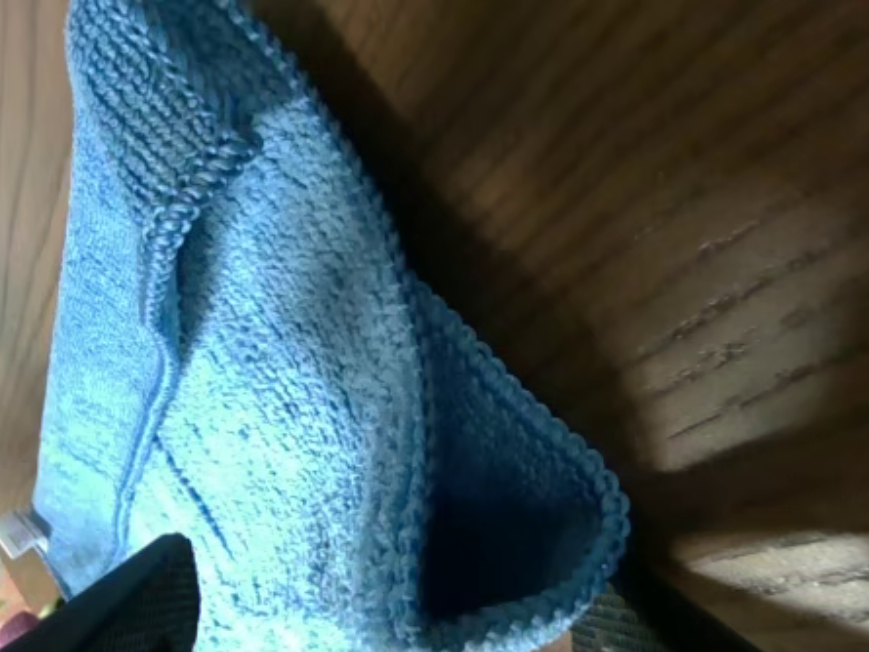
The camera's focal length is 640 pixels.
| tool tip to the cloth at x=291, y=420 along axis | 0.031 m |
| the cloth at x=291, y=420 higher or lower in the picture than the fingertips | higher |
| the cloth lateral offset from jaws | left 0.016 m |
